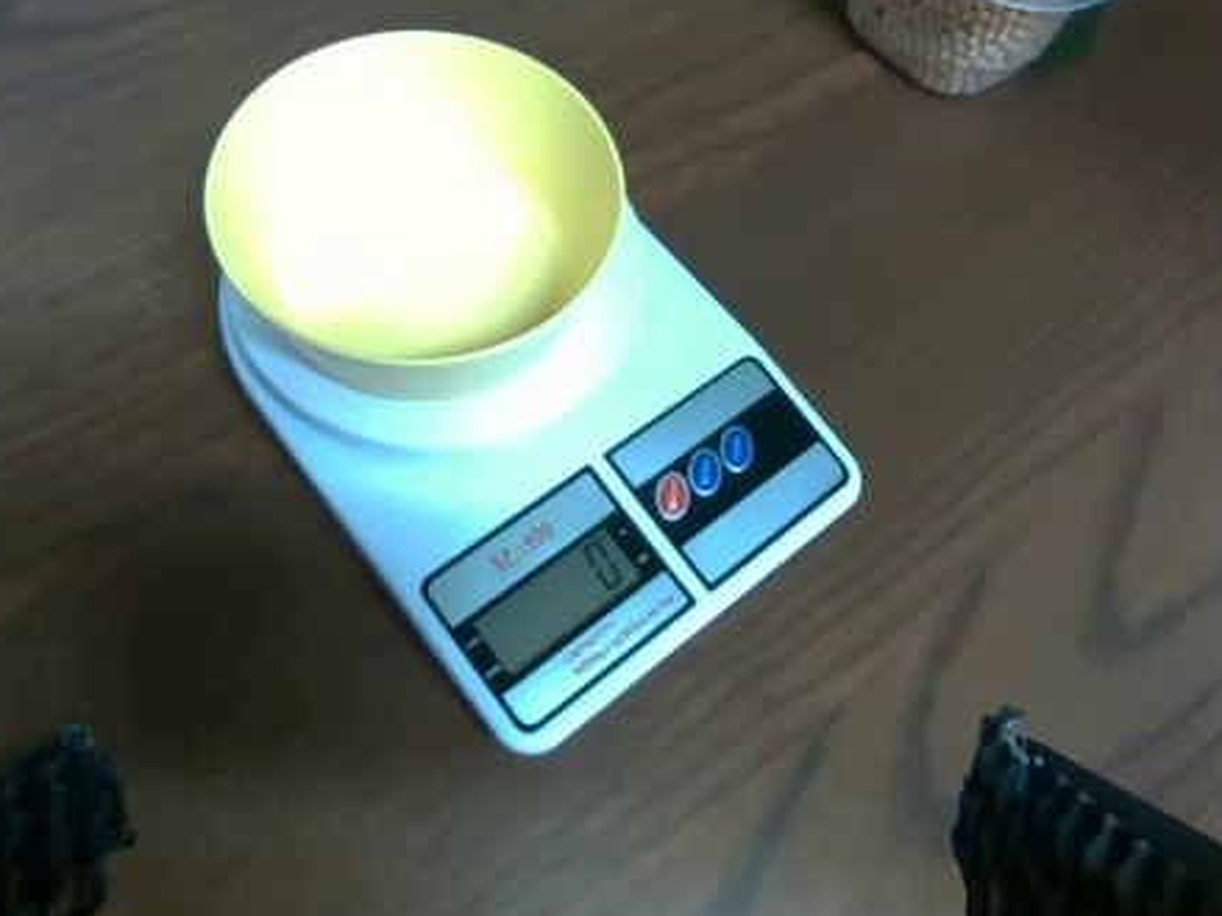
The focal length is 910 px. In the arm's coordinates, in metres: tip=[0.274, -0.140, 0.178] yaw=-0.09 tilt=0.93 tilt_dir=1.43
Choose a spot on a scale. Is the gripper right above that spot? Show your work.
Scale: at (379, 491)
Where the gripper would land: (496, 875)
Offset right in the image ≈ -0.040 m
Offset up in the image ≈ 0.108 m
Image right, in the arm's axes = (cos(yaw), sin(yaw)) = (cos(-0.09), sin(-0.09)) = (0.996, -0.090)
Image up, in the arm's axes = (-sin(yaw), cos(yaw)) = (0.090, 0.996)
Move = offset right × image right + offset up × image up = -0.040 × (0.996, -0.090) + 0.108 × (0.090, 0.996) = (-0.030, 0.111) m
New position = tip + move = (0.274, -0.140) + (-0.030, 0.111) = (0.244, -0.029) m
Distance to move = √((-0.030)² + 0.111²) = 0.115 m
Lined up (within 0.02 m)? 0.115 ≥ 0.02, so no
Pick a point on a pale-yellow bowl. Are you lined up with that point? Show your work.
Pale-yellow bowl: at (416, 201)
Where the gripper would land: (496, 875)
Offset right in the image ≈ -0.035 m
Offset up in the image ≈ 0.206 m
Image right, in the arm's axes = (cos(yaw), sin(yaw)) = (cos(-0.09), sin(-0.09)) = (0.996, -0.090)
Image up, in the arm's axes = (-sin(yaw), cos(yaw)) = (0.090, 0.996)
Move = offset right × image right + offset up × image up = -0.035 × (0.996, -0.090) + 0.206 × (0.090, 0.996) = (-0.016, 0.208) m
New position = tip + move = (0.274, -0.140) + (-0.016, 0.208) = (0.258, 0.068) m
Distance to move = √((-0.016)² + 0.208²) = 0.209 m
Lined up (within 0.02 m)? 0.209 ≥ 0.02, so no
